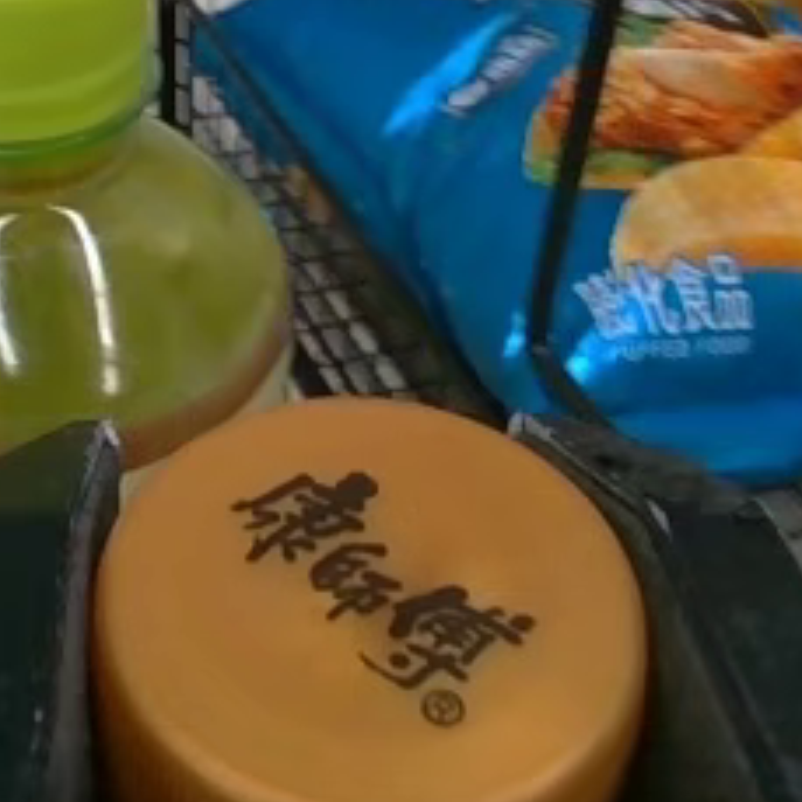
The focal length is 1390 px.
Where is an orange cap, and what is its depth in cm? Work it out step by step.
Pixel: (372, 628)
Edge pixels: (96, 716), (639, 716)
Size in the image = 639 - 96 = 543 px
Physical size ≈ 2.8 cm
Distance = focal length · physical size / size in the image = 1390 · 2.8 / 543 = 7.2 cm
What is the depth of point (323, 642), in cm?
7.2
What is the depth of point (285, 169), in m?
0.30
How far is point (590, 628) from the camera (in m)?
0.07
